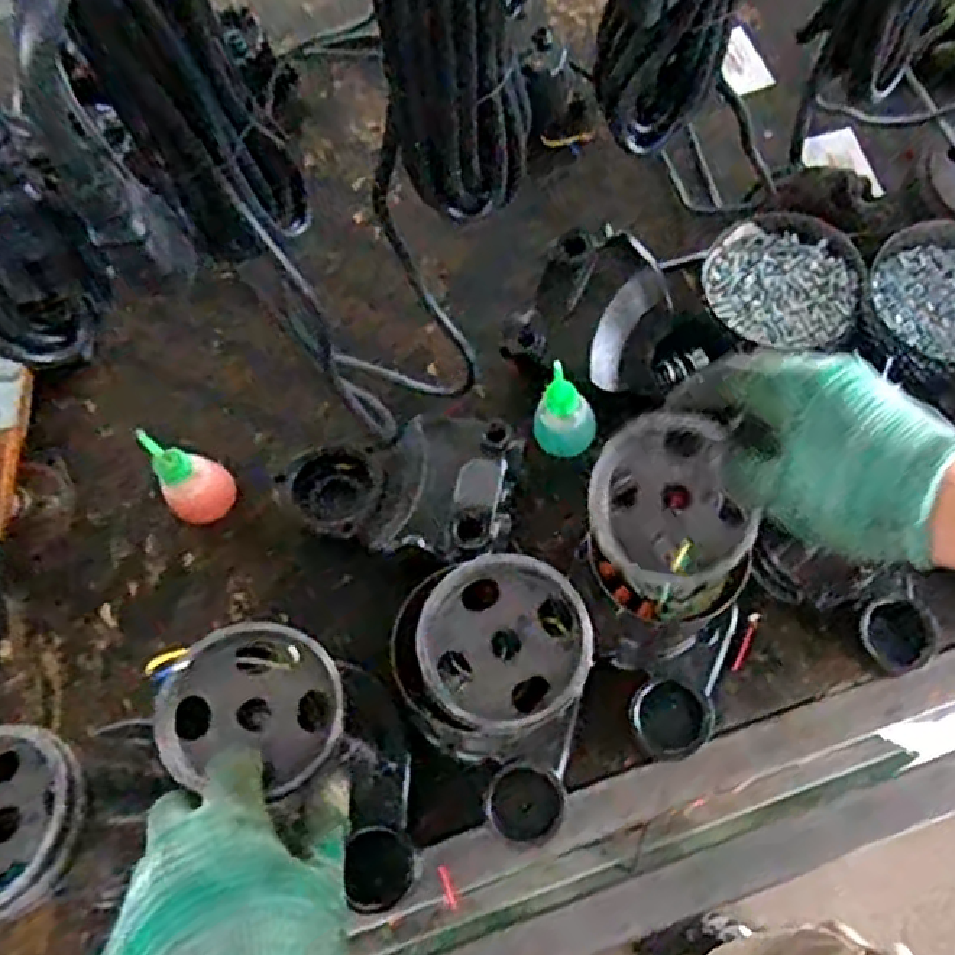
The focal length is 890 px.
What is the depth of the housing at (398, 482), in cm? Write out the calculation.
Edge pixels: (273, 479), (510, 511)
Real span ≈ 17.9 cm
Span in the image = √((510 − 273)² + (511 − 479)²) = 239 px
Distance = focal length × real span / span in the image = 890 × 17.9 / 239 = 66.7 cm
